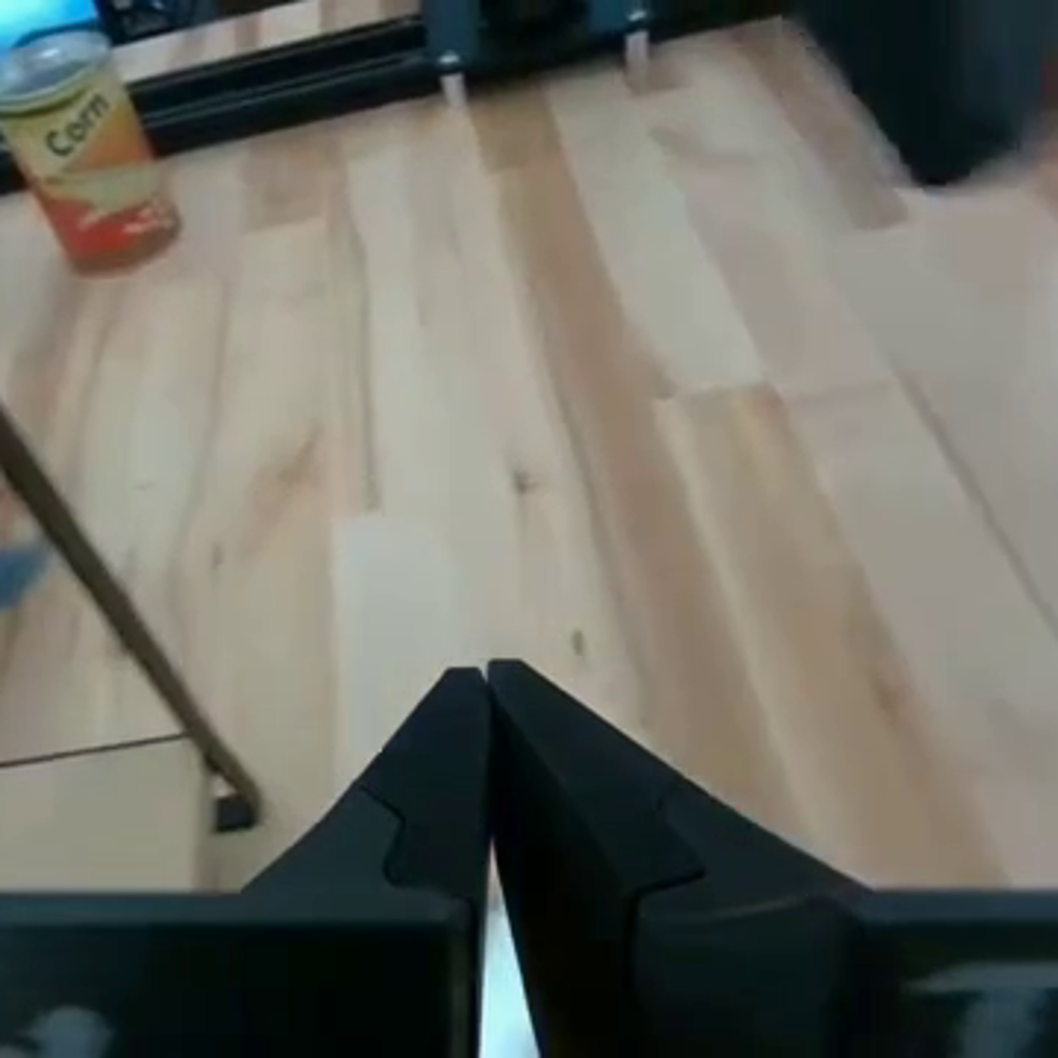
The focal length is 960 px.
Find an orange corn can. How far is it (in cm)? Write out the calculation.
Location: (60, 104)
Endpoints: (24, 176), (141, 127)
Size in pixels = sqrt((141 - 24)^2 + (176 - 127)^2) = 127 px
Physical size: about 6.3 cm
Depth = focal length * physical size / size in pixels = 960 * 6.3 / 127 = 47.6 cm
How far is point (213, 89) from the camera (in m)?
0.608
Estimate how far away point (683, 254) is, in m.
0.431
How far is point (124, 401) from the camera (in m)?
0.444
